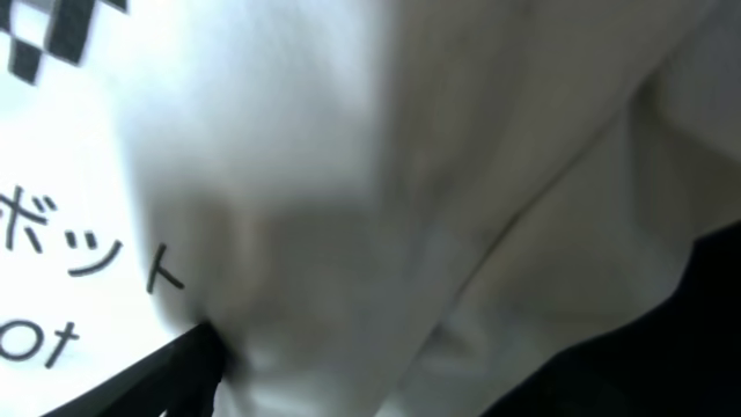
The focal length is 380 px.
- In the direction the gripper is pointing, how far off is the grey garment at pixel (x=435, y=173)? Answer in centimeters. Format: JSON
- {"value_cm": 0.5}
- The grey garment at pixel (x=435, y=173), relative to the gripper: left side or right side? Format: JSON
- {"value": "right"}
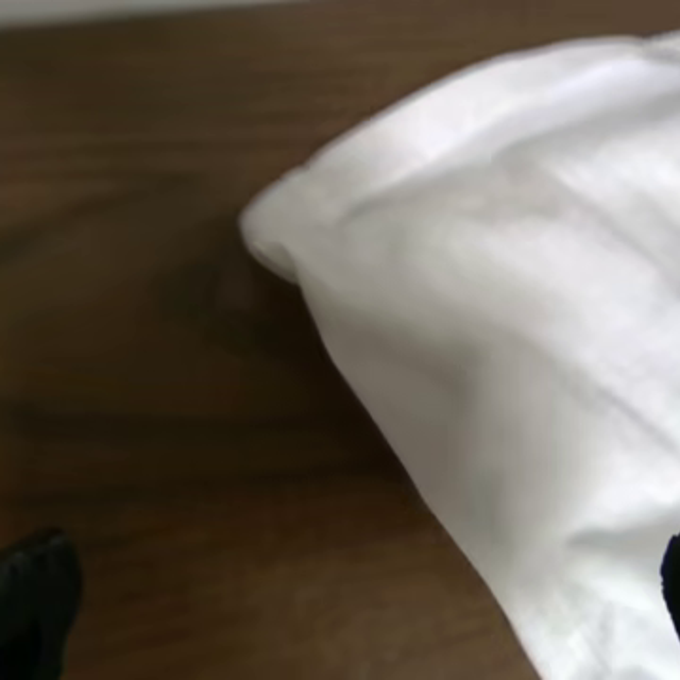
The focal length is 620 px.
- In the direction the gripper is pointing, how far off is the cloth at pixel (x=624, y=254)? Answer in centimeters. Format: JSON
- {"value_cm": 11.7}
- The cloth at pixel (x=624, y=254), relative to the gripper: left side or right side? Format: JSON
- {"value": "right"}
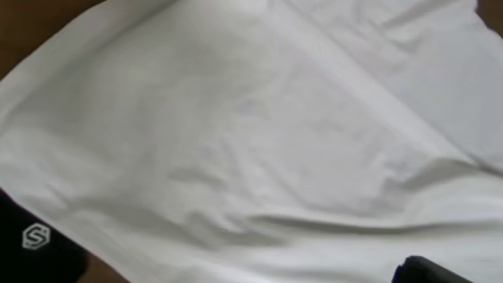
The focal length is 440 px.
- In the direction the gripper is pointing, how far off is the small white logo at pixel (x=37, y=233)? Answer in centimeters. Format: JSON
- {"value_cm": 16.3}
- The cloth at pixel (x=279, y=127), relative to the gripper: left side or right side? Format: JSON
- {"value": "right"}
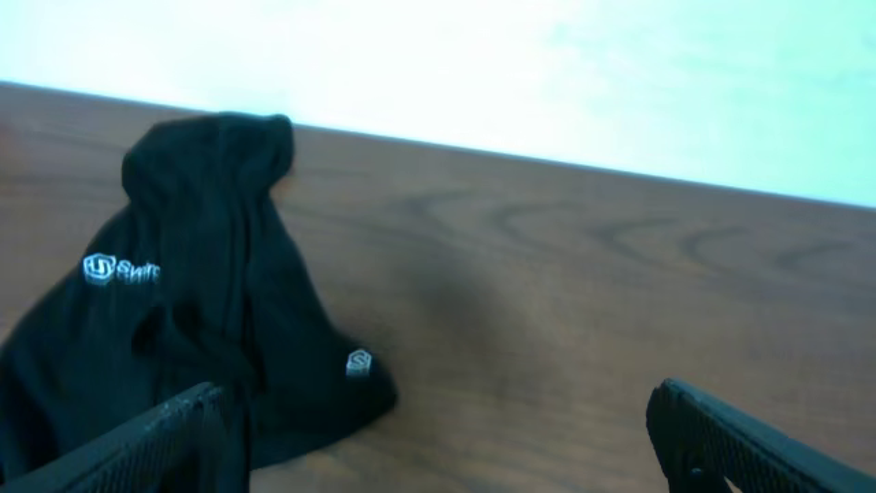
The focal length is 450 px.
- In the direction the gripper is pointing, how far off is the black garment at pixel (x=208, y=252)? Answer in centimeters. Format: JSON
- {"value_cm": 25.4}
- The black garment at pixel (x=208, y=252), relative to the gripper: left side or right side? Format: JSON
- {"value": "left"}
